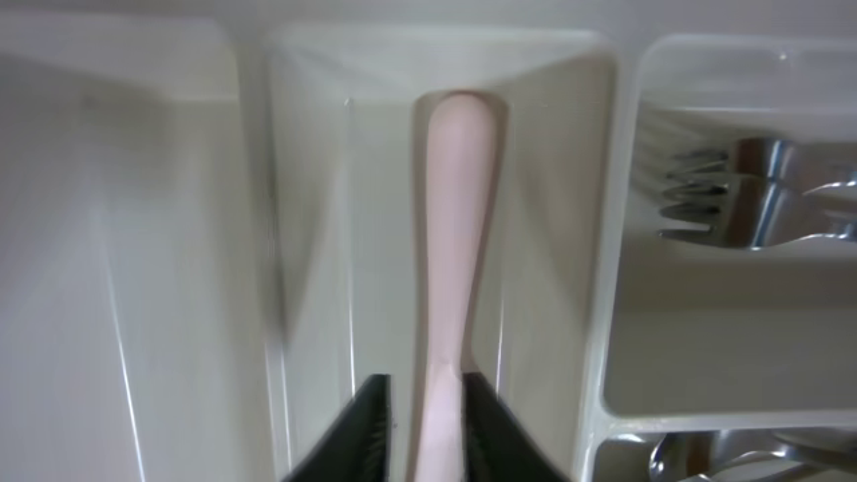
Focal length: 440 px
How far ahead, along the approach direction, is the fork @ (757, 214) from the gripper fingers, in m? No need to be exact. 0.06 meters
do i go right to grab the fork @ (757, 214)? yes
